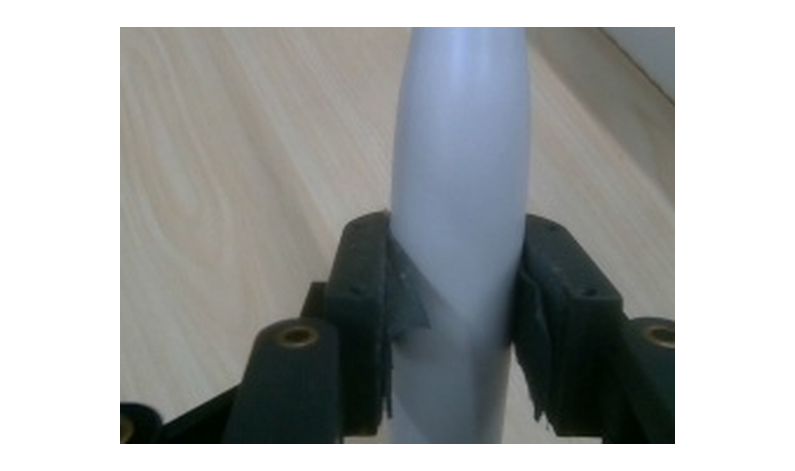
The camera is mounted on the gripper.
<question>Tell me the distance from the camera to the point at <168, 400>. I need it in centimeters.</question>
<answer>18.6 cm.</answer>
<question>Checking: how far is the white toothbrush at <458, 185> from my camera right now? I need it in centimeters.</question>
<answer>8.2 cm.</answer>
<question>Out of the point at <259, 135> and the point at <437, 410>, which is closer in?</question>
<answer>The point at <437, 410>.</answer>
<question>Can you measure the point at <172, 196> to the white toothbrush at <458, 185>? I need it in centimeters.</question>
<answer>17.3 cm.</answer>
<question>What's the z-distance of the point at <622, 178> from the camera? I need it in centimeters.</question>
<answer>21.8 cm.</answer>
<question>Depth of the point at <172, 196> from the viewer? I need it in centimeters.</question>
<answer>21.8 cm.</answer>
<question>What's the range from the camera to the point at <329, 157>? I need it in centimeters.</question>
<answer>22.5 cm.</answer>
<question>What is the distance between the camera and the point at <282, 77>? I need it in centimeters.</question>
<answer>24.2 cm.</answer>
